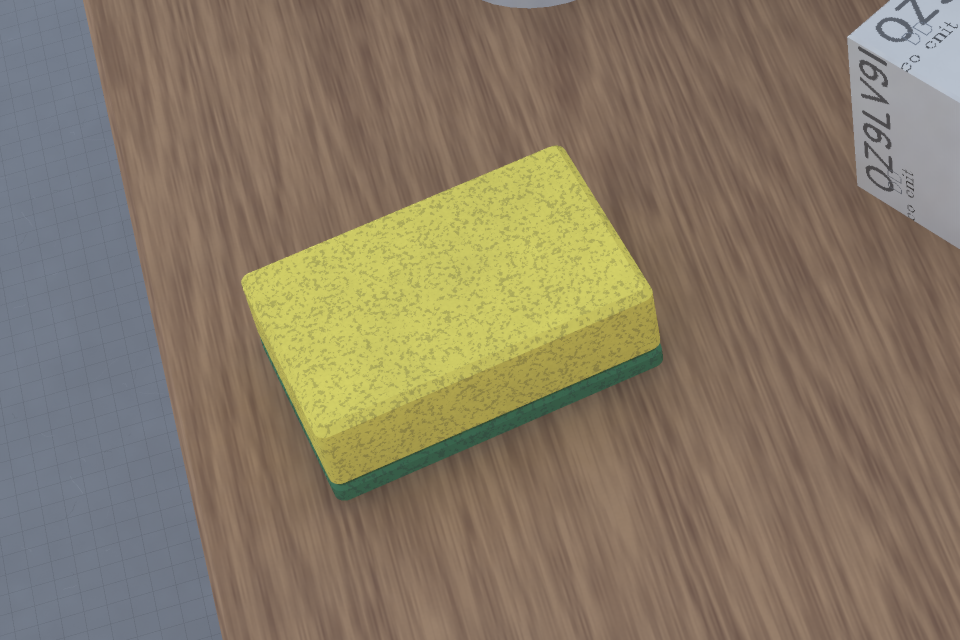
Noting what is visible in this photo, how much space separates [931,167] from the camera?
667 mm

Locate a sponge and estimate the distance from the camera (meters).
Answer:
[453,321], 0.655 meters

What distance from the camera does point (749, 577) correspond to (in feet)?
2.075

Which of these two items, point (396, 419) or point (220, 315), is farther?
point (220, 315)

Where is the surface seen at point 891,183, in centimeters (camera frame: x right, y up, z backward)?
(10.2, 3.4, -68.6)

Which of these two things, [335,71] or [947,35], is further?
[335,71]

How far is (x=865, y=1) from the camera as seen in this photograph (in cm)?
73.9

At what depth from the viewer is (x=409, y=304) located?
66.1 cm

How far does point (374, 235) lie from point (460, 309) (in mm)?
33

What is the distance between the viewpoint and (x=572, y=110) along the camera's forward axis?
73.1 cm

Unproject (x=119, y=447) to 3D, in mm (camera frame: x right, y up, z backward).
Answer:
(-197, -70, -1513)

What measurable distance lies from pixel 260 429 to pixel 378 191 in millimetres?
79

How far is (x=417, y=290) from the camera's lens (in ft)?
2.175

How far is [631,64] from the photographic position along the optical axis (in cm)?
73.8

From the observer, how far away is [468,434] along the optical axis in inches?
26.10

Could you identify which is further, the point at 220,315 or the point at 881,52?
the point at 220,315

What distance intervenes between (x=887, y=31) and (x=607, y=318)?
0.312 ft

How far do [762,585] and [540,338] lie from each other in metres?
0.078
